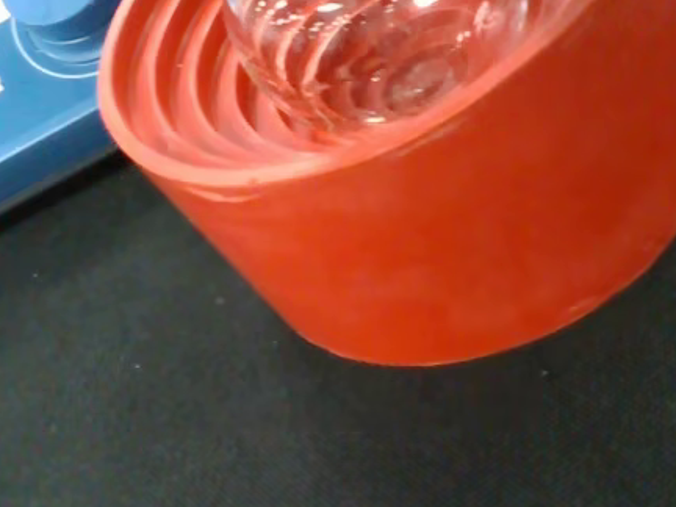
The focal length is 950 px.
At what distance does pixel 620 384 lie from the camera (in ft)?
0.46

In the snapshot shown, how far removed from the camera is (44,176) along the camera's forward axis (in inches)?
8.64

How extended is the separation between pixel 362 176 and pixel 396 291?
1.00 inches

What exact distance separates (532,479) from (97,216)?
0.414ft

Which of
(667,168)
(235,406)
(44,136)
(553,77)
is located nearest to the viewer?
(553,77)

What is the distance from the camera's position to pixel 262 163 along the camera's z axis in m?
0.14

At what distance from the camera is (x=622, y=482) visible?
0.430ft

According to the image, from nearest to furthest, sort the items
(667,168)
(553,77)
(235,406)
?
1. (553,77)
2. (667,168)
3. (235,406)

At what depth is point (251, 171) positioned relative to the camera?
12.6 cm

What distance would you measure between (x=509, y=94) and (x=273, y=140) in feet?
0.17

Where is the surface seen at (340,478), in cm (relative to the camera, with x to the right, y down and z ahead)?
(0.0, 3.5, 15.2)

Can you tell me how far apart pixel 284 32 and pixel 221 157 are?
0.02 meters

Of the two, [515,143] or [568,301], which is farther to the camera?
[568,301]

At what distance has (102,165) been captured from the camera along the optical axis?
0.23 meters

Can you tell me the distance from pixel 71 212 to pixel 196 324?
6.0cm

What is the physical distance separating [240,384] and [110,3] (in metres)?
0.09

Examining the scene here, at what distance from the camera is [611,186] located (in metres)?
0.13

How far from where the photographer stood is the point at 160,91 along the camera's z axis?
0.16m

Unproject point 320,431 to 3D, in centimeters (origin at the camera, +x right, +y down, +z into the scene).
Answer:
(-0.3, 2.9, 15.9)

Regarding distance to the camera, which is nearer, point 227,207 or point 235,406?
point 227,207

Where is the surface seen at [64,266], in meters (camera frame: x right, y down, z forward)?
(-0.061, 0.003, 0.217)

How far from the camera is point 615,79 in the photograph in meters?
0.12

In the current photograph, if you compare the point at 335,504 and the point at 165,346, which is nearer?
the point at 335,504
